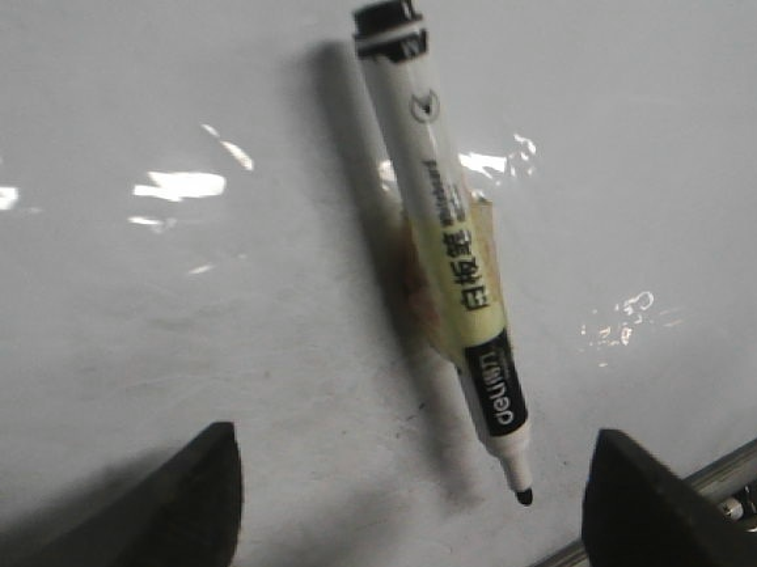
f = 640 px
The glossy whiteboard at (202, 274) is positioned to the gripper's left.
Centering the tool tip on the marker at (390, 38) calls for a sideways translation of 5 mm to the left.
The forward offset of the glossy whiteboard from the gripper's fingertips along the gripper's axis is 35 mm.
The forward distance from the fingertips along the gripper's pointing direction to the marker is 41 mm.
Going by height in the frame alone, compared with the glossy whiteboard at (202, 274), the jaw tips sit lower.
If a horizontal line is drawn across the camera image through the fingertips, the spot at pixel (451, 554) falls below it.
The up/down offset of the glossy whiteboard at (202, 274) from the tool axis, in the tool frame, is 26 mm up.
